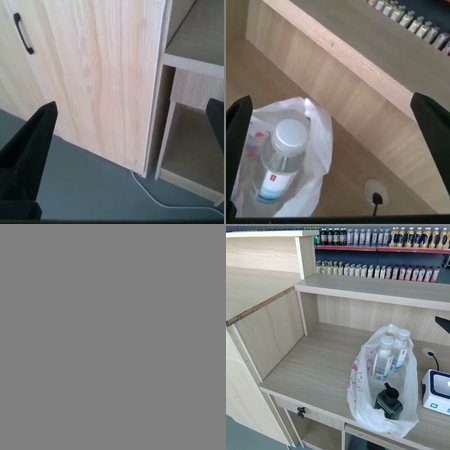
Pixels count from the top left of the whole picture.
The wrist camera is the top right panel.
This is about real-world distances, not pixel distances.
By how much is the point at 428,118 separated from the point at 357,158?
380mm

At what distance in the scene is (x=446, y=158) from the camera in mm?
95

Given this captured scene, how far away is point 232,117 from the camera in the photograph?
9.5cm

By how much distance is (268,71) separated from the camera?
0.521 meters

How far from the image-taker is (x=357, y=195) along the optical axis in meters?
0.420

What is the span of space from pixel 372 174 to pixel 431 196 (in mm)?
119

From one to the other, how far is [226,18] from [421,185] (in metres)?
0.620

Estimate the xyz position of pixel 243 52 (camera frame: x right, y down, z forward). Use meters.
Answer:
(-0.259, -0.163, 0.529)

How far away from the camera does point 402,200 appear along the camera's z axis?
0.448 m

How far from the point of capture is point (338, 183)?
41.9 centimetres

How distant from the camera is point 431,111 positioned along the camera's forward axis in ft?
0.350

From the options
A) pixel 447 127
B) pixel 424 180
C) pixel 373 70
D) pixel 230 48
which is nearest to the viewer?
pixel 447 127

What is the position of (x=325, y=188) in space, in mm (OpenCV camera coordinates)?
(-25, 151, 398)

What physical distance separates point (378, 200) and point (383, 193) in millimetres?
24

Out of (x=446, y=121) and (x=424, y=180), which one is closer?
(x=446, y=121)

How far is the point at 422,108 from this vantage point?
0.115 meters

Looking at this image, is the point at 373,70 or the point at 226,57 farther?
the point at 226,57
